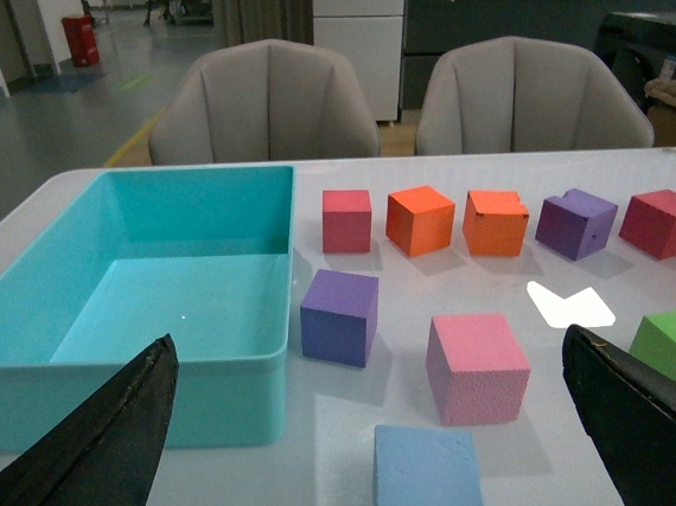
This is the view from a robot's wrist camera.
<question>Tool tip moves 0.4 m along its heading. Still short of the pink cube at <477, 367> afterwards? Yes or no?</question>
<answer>no</answer>
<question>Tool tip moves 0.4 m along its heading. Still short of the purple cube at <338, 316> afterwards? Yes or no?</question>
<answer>no</answer>
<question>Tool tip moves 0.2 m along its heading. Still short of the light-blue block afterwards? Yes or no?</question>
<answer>no</answer>
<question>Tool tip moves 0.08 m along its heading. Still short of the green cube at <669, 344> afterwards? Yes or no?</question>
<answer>yes</answer>
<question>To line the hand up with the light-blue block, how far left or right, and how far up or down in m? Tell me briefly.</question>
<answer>Shift it 0.058 m right and 0.189 m down.</answer>
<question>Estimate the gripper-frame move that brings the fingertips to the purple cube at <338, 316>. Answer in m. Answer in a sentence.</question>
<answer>The gripper should go 0.012 m right, 0.191 m down and 0.230 m forward.</answer>
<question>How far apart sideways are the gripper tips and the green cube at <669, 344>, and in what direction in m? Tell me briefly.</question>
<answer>Probably 0.265 m right.</answer>
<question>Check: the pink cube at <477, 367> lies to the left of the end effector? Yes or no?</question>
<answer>no</answer>
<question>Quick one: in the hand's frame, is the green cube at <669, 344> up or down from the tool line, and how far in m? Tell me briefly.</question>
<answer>Shift 0.187 m down to line up.</answer>
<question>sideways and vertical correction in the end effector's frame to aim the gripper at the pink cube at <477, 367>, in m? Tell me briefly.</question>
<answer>It's 0.109 m right and 0.186 m down.</answer>
